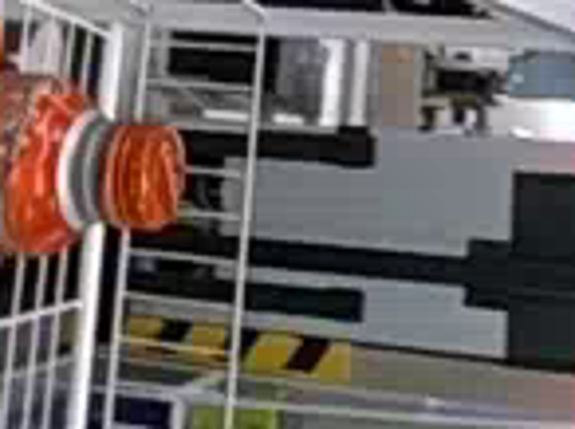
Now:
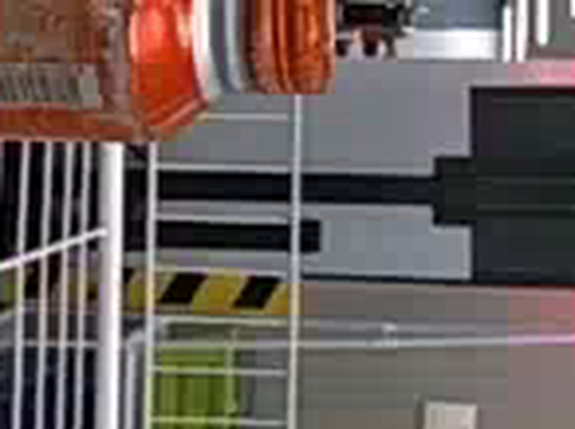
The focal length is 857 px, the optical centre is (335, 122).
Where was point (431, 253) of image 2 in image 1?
[468, 332]
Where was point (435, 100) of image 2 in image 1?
[492, 179]
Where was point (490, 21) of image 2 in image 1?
out of view
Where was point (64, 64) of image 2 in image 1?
out of view
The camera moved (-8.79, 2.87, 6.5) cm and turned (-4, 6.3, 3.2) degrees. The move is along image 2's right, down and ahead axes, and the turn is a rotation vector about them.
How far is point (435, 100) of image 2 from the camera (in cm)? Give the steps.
Match in image 1: (492, 179)
Lens distortion: small
Without the rotation = (492, 179) rotated by (4, -6.3, -3.2) degrees = (397, 113)
Parallax in x = 397 - 435 = -38 px
Pixels from centre = 397 - 335 = 62 px
Depth = (focal length * move right - pixels from centre * move ahead) / parallax = (857 * (-8.79) - 62 * 6.5) / (-38) = (-7533.03 - 403) / (-38) = -7936.03 / (-38) = 208.8 cm
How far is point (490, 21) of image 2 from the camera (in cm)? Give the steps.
Match in image 1: out of view, so can't triangulate
Depth ≈ 985.0 cm
